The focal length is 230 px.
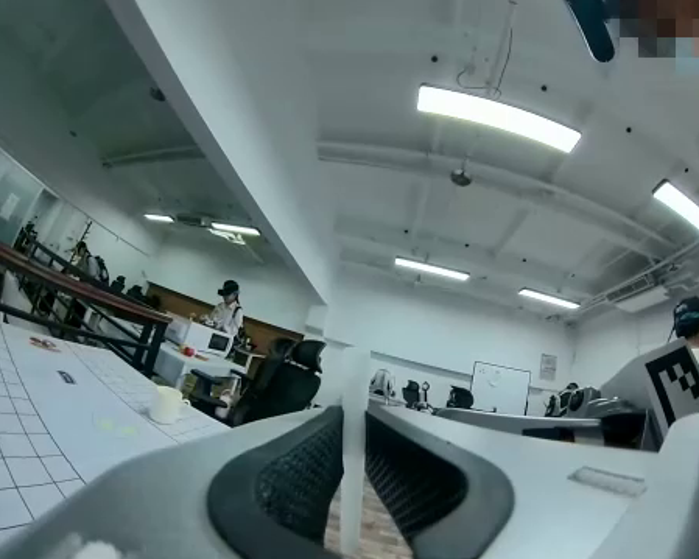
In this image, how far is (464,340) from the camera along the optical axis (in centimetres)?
436.0

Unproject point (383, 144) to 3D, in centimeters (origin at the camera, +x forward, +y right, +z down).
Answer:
(262.8, 40.8, -163.3)

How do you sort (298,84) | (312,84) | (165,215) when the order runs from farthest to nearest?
(165,215) → (312,84) → (298,84)

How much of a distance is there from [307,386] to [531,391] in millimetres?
5134

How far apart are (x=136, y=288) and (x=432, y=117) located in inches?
278.88

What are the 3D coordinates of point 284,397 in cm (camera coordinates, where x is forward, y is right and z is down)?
(126.9, -38.9, 69.9)

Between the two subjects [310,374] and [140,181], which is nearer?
[310,374]

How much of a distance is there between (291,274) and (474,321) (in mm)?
4085

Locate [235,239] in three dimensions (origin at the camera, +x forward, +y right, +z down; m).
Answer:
(4.527, -2.312, -0.846)

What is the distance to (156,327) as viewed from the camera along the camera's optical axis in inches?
49.63

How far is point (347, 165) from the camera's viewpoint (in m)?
2.976

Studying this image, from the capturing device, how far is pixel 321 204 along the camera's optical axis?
3.361 meters

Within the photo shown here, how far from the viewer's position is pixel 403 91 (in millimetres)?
1970

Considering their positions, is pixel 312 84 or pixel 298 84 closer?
pixel 298 84

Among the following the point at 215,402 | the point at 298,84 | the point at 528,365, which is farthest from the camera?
the point at 528,365

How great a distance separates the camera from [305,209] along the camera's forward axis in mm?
2943

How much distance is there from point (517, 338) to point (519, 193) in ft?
10.995

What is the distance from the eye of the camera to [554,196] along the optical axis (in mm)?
2255

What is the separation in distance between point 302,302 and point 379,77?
419.9 centimetres

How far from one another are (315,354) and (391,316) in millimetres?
3540

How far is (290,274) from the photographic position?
5297 mm

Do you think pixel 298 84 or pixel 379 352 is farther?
pixel 379 352

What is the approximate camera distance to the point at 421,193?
307.6 centimetres
